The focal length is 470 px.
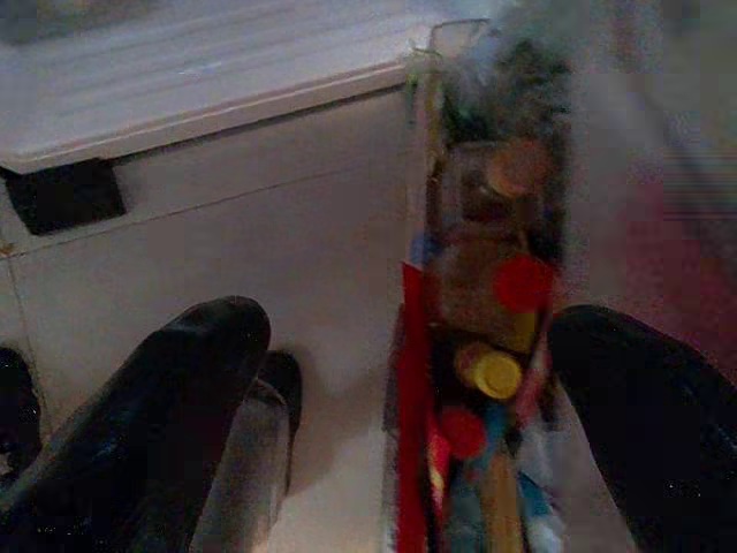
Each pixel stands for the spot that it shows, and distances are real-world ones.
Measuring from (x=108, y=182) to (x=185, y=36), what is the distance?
0.20m

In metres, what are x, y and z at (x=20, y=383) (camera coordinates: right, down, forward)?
(-0.421, 0.135, 0.563)

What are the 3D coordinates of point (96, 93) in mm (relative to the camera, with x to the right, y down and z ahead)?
(-296, -191, 505)

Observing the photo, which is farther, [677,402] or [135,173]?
[135,173]

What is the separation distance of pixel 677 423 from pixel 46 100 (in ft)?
2.01

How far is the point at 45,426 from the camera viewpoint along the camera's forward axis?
576 mm

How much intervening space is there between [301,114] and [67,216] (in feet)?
1.03

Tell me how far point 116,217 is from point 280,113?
0.24 metres

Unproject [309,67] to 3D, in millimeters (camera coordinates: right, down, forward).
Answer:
(-76, -258, 594)

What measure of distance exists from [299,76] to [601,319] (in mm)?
582

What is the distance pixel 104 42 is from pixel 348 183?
1.014ft

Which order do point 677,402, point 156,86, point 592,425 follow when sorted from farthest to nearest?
point 156,86, point 592,425, point 677,402

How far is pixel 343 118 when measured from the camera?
24.04 inches

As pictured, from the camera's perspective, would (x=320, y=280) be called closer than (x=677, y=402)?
No

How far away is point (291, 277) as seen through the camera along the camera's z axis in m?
0.61

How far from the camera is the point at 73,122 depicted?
0.53 m

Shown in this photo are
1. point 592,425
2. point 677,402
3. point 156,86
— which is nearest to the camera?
point 677,402

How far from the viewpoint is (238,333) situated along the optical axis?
0.09 metres

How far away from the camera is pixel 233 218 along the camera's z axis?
23.80 inches

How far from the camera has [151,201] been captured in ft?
1.94

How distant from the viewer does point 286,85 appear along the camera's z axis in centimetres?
59.6

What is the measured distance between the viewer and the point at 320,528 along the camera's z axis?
1.960ft

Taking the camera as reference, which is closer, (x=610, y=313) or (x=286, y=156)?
(x=610, y=313)
